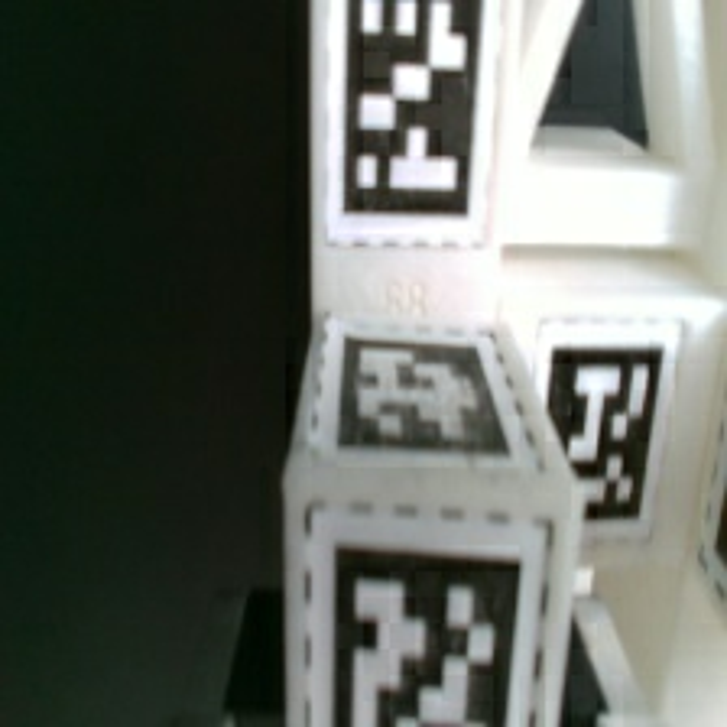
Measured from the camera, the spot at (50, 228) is 17.6 centimetres away.
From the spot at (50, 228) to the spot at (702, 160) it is 18.9 centimetres.
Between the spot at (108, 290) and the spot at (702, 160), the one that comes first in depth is the spot at (702, 160).
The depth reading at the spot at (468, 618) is 5.8 centimetres.
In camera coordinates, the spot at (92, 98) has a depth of 16.8 centimetres.
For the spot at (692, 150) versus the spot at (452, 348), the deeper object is the spot at (692, 150).
